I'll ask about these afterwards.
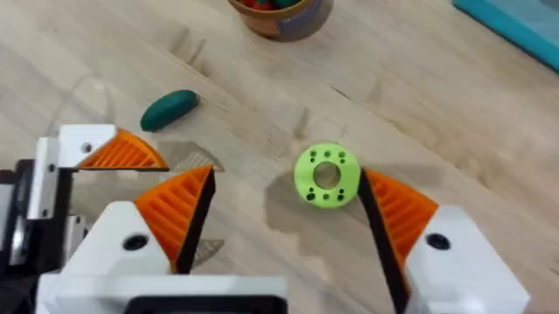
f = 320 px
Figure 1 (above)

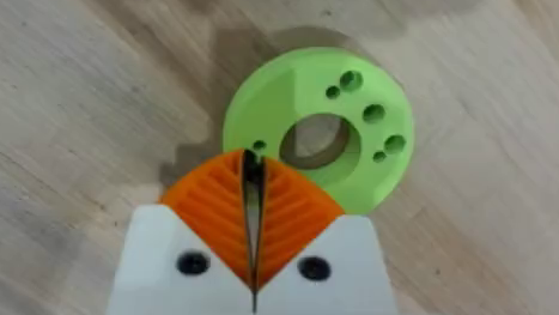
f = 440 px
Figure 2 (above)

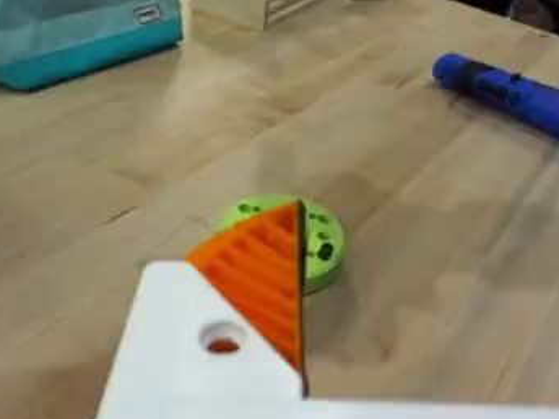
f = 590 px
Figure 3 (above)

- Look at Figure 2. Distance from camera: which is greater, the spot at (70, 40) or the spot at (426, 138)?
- The spot at (426, 138).
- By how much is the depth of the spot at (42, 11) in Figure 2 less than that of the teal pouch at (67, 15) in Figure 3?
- 370 millimeters.
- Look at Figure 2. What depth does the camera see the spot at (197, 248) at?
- ~133 millimeters.
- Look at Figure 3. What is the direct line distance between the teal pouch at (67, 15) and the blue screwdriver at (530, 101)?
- ~470 millimeters.
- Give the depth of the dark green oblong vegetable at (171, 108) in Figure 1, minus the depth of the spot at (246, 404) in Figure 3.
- 318 millimeters.
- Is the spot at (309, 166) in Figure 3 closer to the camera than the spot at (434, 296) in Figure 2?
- No.
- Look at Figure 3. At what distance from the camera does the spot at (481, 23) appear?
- ~885 millimeters.
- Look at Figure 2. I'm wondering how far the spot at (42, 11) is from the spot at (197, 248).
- ~132 millimeters.
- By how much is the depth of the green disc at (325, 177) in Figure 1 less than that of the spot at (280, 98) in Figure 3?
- 183 millimeters.
